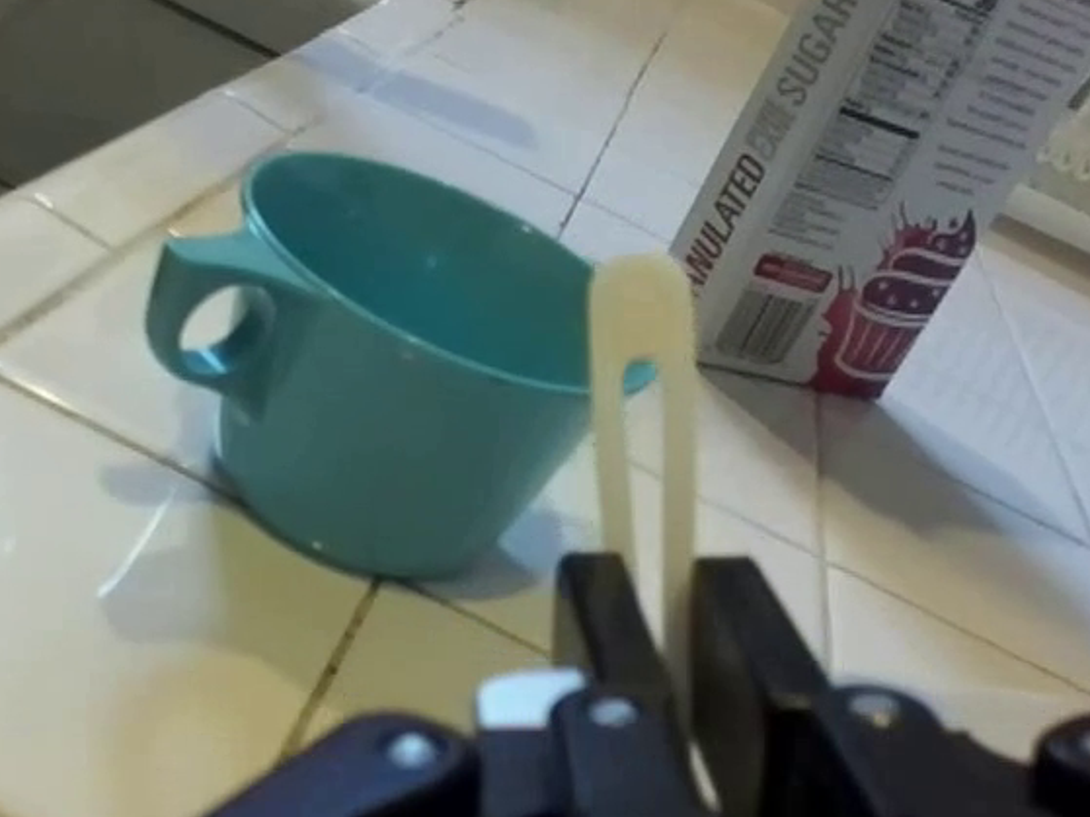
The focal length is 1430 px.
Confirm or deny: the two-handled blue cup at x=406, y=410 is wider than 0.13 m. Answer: No.
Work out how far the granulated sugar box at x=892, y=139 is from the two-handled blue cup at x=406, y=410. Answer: The distance separating the granulated sugar box at x=892, y=139 and the two-handled blue cup at x=406, y=410 is roughly 10.5 in.
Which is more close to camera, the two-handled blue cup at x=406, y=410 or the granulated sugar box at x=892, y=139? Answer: Between the two-handled blue cup at x=406, y=410 and the granulated sugar box at x=892, y=139, the lens is nearest to the two-handled blue cup.
